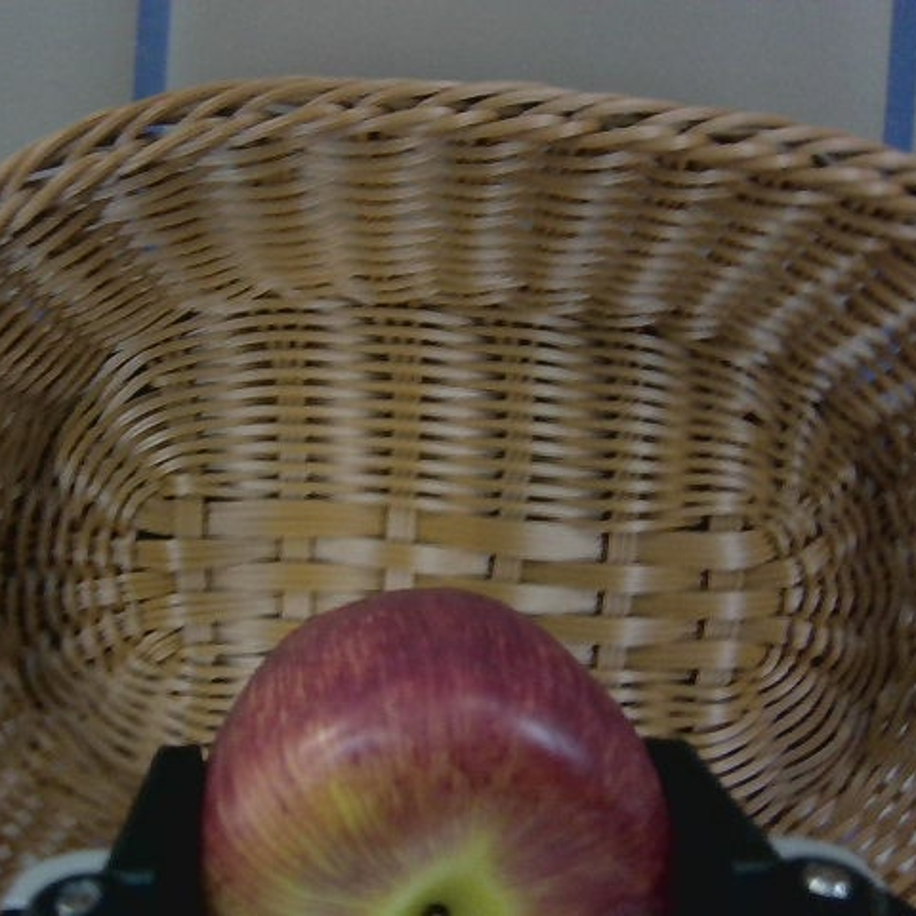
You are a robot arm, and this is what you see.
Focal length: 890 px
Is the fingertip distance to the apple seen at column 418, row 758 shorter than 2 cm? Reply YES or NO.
NO.

